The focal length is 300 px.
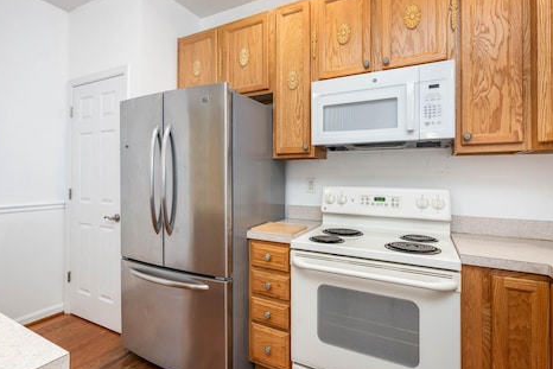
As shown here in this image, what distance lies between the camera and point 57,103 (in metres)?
2.60

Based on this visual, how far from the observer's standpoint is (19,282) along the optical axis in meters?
2.31

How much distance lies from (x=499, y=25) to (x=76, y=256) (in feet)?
11.0

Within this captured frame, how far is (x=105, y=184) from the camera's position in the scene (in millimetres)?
2435

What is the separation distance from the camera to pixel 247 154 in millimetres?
1883

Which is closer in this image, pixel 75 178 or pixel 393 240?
pixel 393 240

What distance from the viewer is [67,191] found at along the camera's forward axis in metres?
2.64

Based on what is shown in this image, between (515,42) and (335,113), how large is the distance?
2.91 ft

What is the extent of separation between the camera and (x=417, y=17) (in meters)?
1.75

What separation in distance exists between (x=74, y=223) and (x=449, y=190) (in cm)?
297

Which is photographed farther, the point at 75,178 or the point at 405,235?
the point at 75,178

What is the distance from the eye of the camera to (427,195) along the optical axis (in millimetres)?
1913

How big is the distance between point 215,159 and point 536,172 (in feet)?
5.91

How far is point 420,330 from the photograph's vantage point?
142cm

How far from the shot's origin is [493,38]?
5.31ft

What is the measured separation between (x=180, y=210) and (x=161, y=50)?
1453 mm

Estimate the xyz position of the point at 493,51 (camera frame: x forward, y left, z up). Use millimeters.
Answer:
(1618, -1055, 654)

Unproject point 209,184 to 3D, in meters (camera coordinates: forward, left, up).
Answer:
(1.71, 0.39, 0.00)

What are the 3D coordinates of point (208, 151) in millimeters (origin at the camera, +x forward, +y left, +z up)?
(1718, 400, 189)

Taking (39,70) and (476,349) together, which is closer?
(476,349)

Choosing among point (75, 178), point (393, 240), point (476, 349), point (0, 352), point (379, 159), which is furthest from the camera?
point (75, 178)

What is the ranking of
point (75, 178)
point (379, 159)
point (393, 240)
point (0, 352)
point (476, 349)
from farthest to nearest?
point (75, 178) → point (379, 159) → point (393, 240) → point (476, 349) → point (0, 352)

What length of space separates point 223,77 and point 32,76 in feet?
5.45
